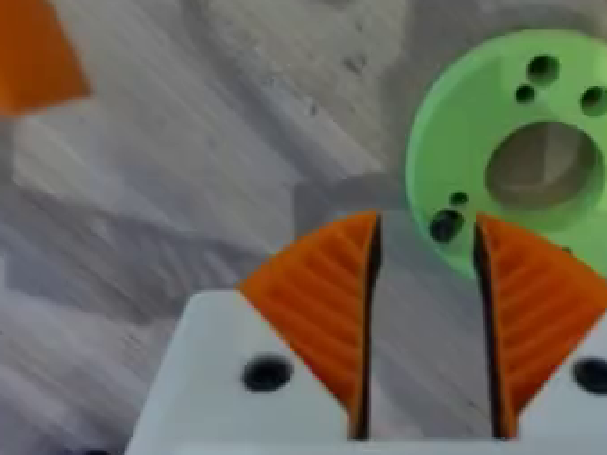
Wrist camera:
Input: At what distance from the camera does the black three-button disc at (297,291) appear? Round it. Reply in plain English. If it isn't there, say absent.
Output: absent
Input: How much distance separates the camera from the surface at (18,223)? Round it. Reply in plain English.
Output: I'd say 11 in.
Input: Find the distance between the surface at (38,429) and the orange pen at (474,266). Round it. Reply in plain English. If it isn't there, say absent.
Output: absent
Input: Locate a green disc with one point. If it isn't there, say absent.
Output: (559,147)
